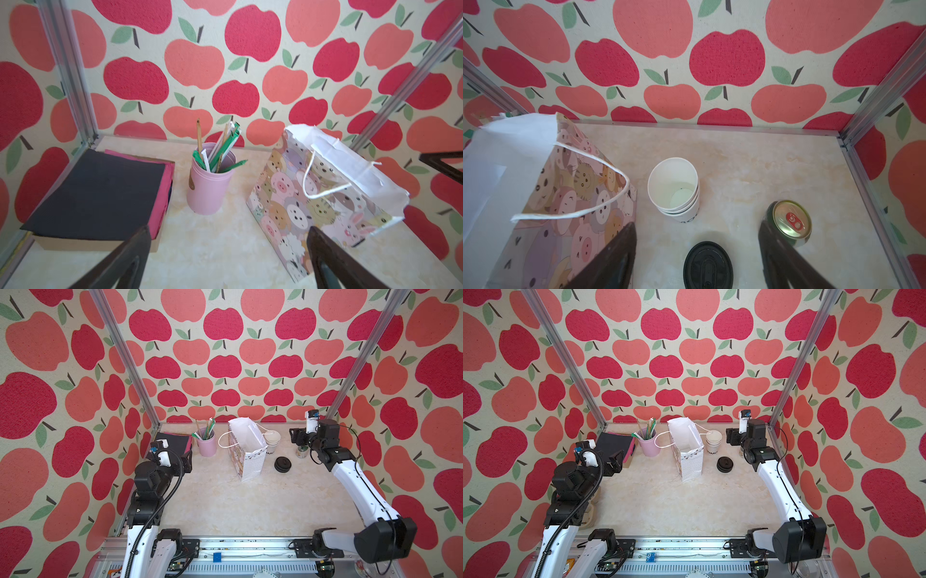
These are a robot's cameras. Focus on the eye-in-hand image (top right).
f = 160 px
Prompt: How far forward of the tool tip is the green can at 791,220, along the tool axis? Reply in plain English.
Response: Approximately 4.1 inches.

Prompt: From the tips of the fingers, how far forward along the approach axis is the black sip lid at 707,264? Reply in plain English.
Response: Roughly 3.9 inches ahead of the tips.

Prompt: The black sip lid at 707,264 — how much sideways and how much up or down to line up? Reply in plain English.
Response: Approximately 0.8 inches right and 9.1 inches down.

Prompt: To get my fingers lined up with the green can at 791,220, which way and how far do I move sideways? Reply in plain English.
Response: It comes to 5.8 inches right.

